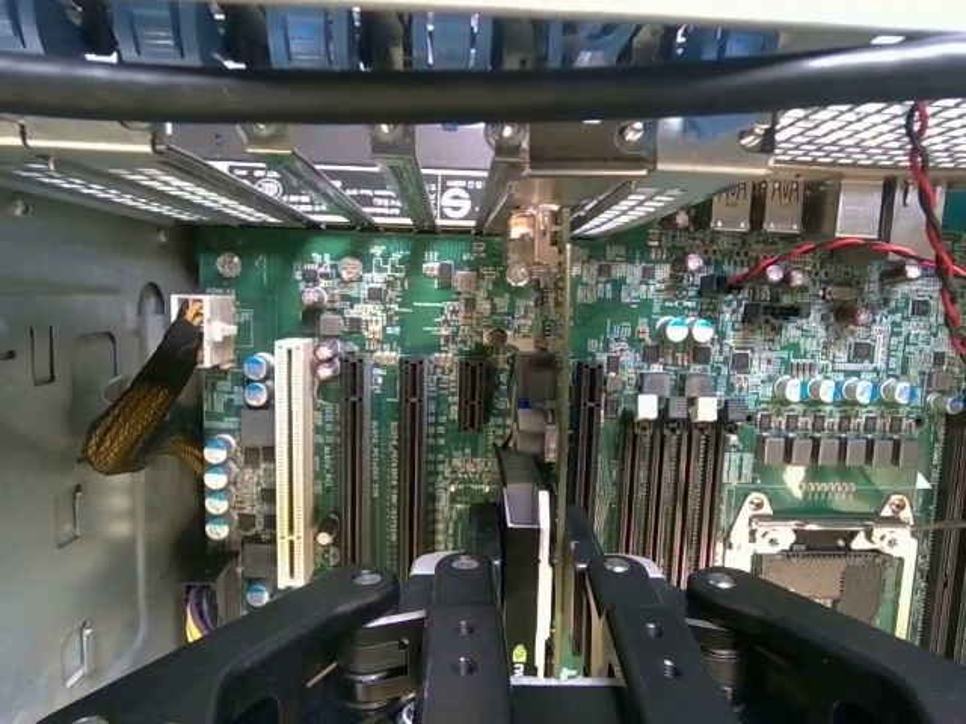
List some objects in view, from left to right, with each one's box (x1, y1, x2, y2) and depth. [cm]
black cable: [0, 35, 966, 124], 6.2 cm
black cable: [80, 312, 204, 475], 14.3 cm
black cable: [199, 587, 219, 629], 19.1 cm
green motherboard: [201, 228, 963, 640], 21.9 cm
red black twisted wire: [729, 101, 966, 362], 9.4 cm

